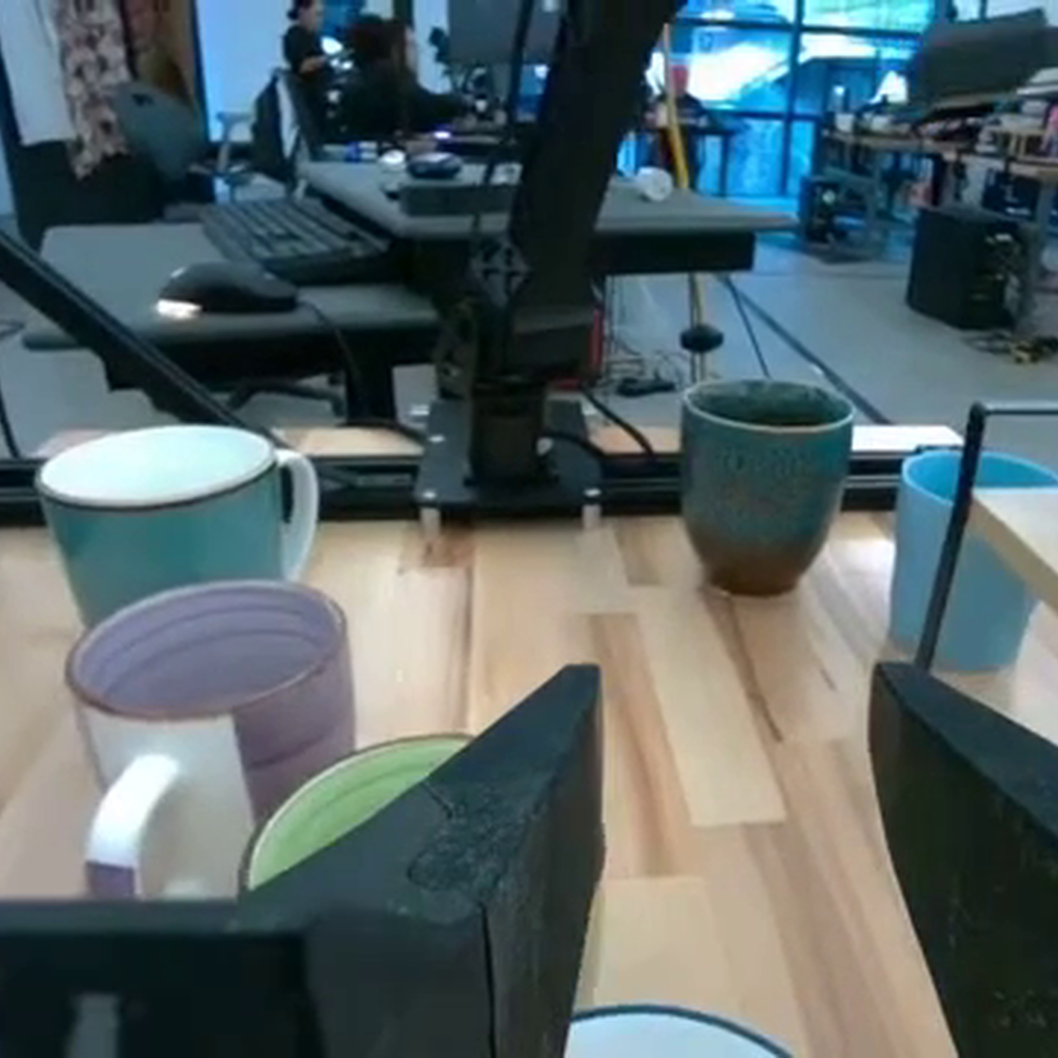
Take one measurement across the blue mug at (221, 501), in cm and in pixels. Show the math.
Actual size ≈ 12.4 cm
Endpoints: (56, 540), (314, 480)
Size in the image = √((314 − 56)² + (540 − 480)²) = 265 px
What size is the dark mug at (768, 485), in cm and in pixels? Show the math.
Actual size ≈ 12.9 cm
Endpoints: (768, 380), (768, 595)
Size in the image = 595 − 380 = 215 px
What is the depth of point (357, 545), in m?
0.612
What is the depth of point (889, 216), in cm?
520.8
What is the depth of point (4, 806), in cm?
38.3
